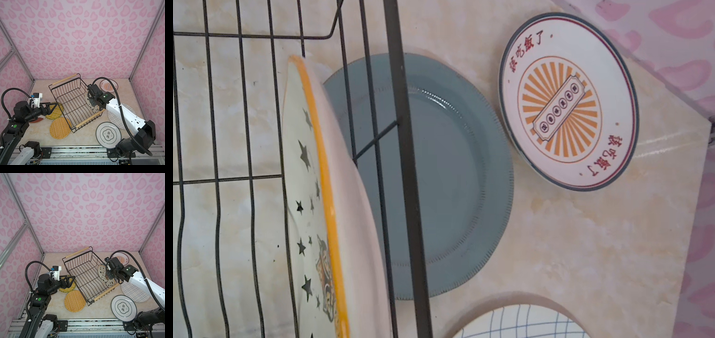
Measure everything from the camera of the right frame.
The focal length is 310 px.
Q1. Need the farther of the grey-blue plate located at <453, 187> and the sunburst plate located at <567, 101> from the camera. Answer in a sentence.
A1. In terms of distance to the camera, between the grey-blue plate located at <453, 187> and the sunburst plate located at <567, 101> the larger belongs to the sunburst plate.

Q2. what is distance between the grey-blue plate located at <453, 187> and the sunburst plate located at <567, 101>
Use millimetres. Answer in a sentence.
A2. The grey-blue plate located at <453, 187> and the sunburst plate located at <567, 101> sit about 191 mm from each other.

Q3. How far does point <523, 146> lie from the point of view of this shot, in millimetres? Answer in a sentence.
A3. The estimated depth of point <523, 146> from the camera is 386 mm.

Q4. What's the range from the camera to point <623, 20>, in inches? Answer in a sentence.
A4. Seen from the camera, point <623, 20> lies at a depth of 20.0 in.

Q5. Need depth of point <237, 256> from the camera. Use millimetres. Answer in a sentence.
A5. Looking through the camera, point <237, 256> is about 229 mm away.

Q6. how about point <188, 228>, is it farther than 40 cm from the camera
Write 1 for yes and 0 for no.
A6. 0

